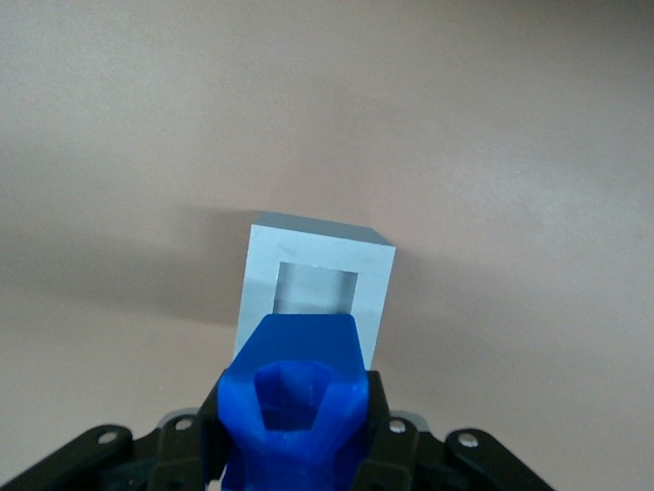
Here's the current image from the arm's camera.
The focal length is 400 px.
How far back from the lens is point <105, 209>?
[1] 0.150 metres
[2] 0.300 metres
2
How far does point <441, 105> lie from the point of view of this shot?
[1] 0.602 metres
[2] 0.312 metres
[3] 0.084 metres
[4] 0.161 metres
2
Distance of point <582, 474> relative to point <105, 209>?
[1] 0.323 metres
[2] 0.509 metres
2
What's the camera depth reading for point <75, 201>?
[1] 0.206 metres
[2] 0.618 metres
[3] 0.297 metres
[4] 0.428 metres
3
In this picture, how far from the camera is point <158, 105>?
[1] 0.607 metres
[2] 0.067 metres
[3] 0.291 metres
[4] 0.139 metres
3
What depth would a depth sensor at the camera report for point <382, 432>?
[1] 0.105 metres
[2] 0.026 metres
[3] 0.013 metres
[4] 0.053 metres
1
Check the photo: how much farther is point <582, 474> than point <179, 174>?
[1] 0.093 metres
[2] 0.010 metres
[3] 0.021 metres
[4] 0.044 metres
1
